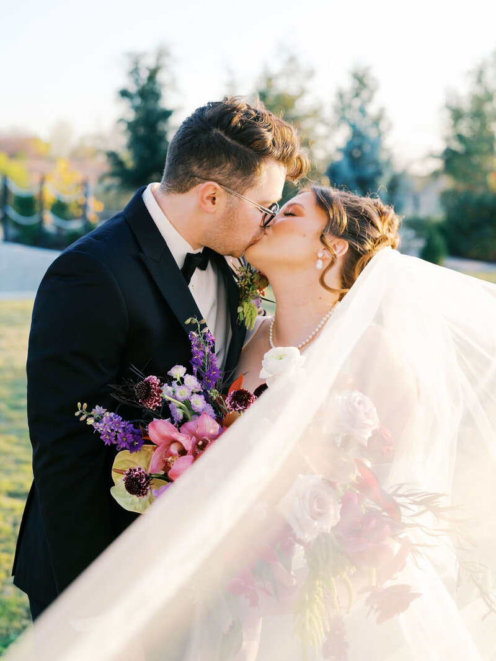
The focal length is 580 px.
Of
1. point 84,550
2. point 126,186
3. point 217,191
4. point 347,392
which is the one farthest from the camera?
point 126,186

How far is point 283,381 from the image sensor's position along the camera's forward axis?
5.91ft

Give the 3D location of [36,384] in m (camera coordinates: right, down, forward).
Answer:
(-0.77, 0.20, 2.12)

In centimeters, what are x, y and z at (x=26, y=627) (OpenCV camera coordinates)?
(-136, 183, 358)

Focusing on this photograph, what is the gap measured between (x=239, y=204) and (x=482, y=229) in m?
24.5

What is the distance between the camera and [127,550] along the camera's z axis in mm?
1562

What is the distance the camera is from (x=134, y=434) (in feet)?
6.89

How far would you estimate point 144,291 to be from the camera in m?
2.31

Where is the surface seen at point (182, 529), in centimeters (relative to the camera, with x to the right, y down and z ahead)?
(-17, 53, 156)

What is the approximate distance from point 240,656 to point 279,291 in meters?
1.73

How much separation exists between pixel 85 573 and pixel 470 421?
4.61 feet

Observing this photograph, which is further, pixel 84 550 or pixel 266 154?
pixel 266 154

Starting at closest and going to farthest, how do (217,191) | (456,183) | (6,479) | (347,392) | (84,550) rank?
1. (347,392)
2. (84,550)
3. (217,191)
4. (6,479)
5. (456,183)

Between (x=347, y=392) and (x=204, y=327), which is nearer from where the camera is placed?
(x=347, y=392)

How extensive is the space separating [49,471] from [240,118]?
5.62ft

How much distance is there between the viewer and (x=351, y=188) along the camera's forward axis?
867 inches

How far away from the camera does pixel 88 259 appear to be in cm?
220

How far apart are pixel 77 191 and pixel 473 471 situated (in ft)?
68.3

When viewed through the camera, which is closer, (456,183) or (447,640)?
(447,640)

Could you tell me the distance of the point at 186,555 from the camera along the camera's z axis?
152 cm

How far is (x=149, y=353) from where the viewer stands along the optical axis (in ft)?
7.64

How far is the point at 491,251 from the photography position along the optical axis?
24484 millimetres

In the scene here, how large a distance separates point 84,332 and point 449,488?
4.61 feet
